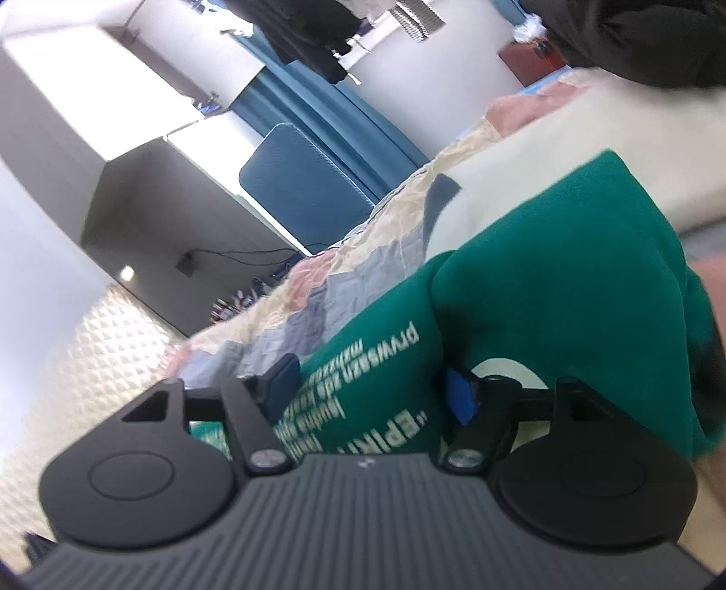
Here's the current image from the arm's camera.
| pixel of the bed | (317, 281) |
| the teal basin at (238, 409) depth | Not in view |
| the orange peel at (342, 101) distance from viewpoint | Not in the image |
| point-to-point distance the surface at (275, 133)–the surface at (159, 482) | 144.0 cm |
